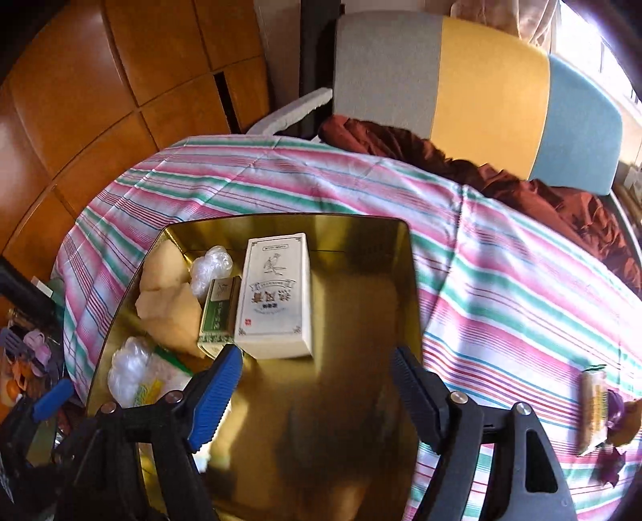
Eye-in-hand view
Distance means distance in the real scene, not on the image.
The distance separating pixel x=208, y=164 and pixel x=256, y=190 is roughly 188 mm.
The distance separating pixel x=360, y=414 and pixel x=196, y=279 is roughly 192 mm.
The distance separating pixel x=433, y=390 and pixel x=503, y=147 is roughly 863 mm.
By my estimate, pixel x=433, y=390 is 75 mm from the camera.
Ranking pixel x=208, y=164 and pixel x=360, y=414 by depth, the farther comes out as pixel x=208, y=164.
